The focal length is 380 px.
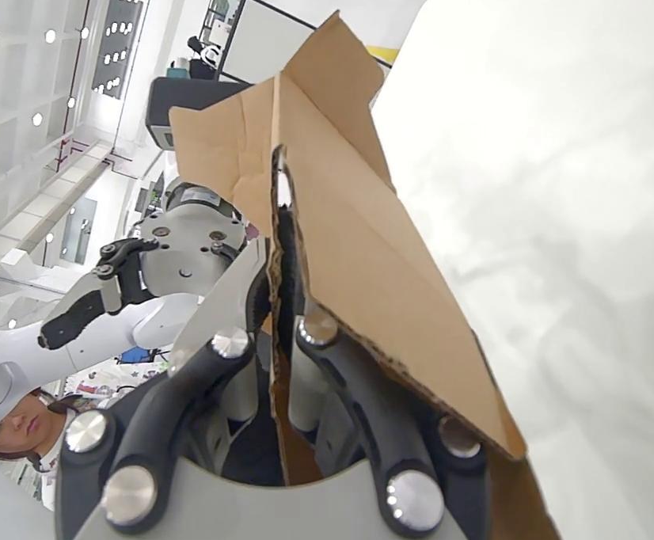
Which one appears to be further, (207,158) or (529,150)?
(529,150)

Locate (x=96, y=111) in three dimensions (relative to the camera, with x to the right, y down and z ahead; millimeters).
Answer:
(-3981, -2732, 5841)

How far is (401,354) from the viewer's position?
0.079 m

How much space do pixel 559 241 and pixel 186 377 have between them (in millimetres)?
302

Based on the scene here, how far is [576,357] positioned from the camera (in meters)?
0.267

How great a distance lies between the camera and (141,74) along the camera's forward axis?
18.834ft

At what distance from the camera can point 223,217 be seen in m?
0.263

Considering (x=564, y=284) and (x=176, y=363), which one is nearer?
(x=176, y=363)

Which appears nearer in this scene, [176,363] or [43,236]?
[176,363]

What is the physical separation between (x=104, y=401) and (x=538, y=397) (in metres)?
0.874

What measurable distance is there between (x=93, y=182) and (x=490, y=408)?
7.128 meters

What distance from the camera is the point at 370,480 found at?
0.066 m

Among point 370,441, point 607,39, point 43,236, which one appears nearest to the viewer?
point 370,441

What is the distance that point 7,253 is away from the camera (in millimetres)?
4828

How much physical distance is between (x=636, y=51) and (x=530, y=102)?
0.291 feet

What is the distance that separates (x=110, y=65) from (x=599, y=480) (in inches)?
300.01

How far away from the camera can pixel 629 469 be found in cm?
22.6

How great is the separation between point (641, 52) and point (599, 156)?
3.05 inches

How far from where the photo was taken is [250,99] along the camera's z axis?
13.3 centimetres

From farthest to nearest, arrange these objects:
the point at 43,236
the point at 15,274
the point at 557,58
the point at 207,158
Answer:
the point at 43,236 → the point at 15,274 → the point at 557,58 → the point at 207,158

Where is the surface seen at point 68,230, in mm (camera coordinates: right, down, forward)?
(-4211, -625, 5640)

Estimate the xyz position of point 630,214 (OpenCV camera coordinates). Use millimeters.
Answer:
(198, -36, 251)

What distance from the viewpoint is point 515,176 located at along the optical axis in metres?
0.343
